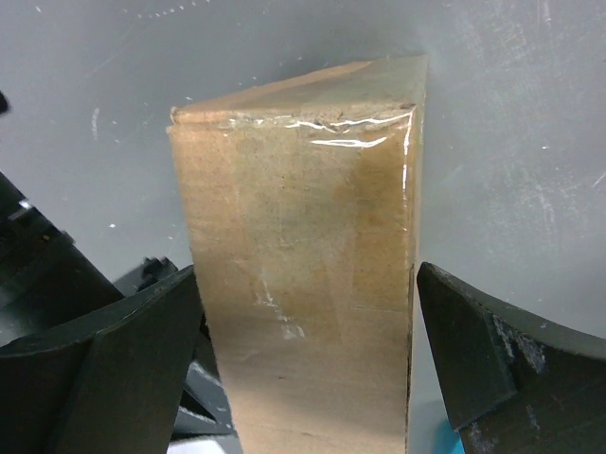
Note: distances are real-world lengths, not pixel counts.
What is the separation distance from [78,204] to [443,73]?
1.551 feet

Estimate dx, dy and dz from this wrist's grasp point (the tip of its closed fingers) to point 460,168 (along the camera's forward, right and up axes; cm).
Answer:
(17.9, 13.5, 7.1)

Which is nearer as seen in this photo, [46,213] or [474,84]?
[474,84]

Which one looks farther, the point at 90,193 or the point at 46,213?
the point at 46,213

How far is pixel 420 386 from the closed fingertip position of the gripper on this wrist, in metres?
0.375

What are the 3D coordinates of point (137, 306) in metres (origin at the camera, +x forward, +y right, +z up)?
(0.099, -0.046, -0.021)

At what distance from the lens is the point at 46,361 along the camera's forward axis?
62mm

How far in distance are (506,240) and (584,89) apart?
0.449ft

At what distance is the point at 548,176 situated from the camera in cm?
30.9

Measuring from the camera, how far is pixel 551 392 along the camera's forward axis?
6.6 cm

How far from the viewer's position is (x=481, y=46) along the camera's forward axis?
284mm

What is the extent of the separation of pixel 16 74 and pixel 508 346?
1.837 ft

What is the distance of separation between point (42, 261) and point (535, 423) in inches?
6.34

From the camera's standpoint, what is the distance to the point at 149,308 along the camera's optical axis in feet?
0.327

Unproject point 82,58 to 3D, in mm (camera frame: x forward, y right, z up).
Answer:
(393, -242, 182)

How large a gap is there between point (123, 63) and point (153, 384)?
382 millimetres

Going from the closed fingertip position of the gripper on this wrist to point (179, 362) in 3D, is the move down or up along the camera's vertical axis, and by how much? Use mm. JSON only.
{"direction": "down", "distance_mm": 25}

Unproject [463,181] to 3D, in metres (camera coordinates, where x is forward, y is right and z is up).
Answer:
(0.332, 0.140, 0.042)

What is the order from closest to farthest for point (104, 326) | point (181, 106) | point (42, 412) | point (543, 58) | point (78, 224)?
point (42, 412) → point (104, 326) → point (543, 58) → point (181, 106) → point (78, 224)

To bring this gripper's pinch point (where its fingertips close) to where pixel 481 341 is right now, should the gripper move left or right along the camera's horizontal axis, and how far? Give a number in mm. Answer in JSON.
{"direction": "right", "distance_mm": 43}

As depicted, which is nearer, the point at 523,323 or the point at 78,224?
the point at 523,323

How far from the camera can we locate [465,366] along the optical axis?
104 mm

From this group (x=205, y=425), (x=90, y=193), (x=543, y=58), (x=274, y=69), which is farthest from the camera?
(x=90, y=193)

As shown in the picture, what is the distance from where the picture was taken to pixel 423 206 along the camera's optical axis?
1.159 ft

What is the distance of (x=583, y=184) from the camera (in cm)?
30.5

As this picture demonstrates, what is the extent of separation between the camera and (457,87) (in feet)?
0.988

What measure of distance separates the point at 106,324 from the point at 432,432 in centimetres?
50.8
